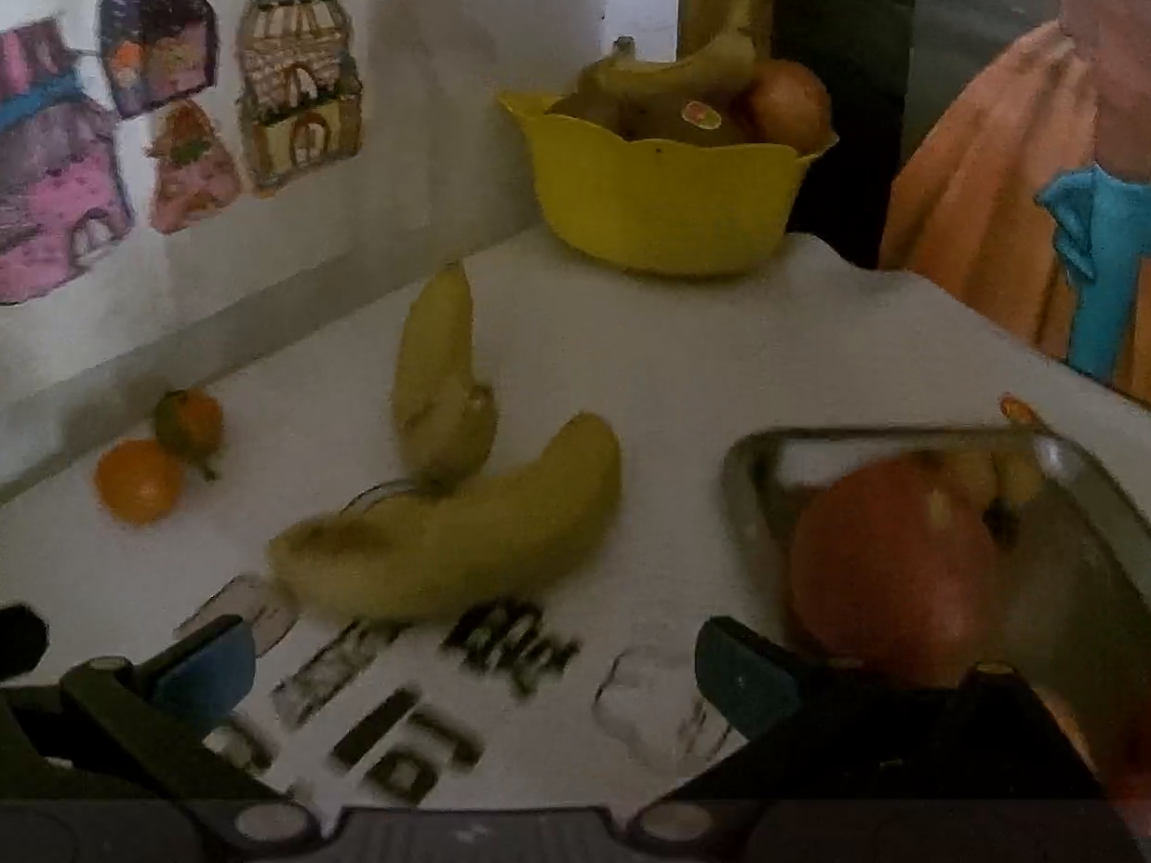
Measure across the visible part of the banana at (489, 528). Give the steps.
Real size ≈ 11.1 cm
Endpoints: (303, 601), (621, 478)
Size in the image = sqrt((621 - 303)^2 + (601 - 478)^2) = 341 px
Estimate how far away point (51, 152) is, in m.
0.22
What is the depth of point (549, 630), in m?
0.21
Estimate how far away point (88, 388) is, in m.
0.28
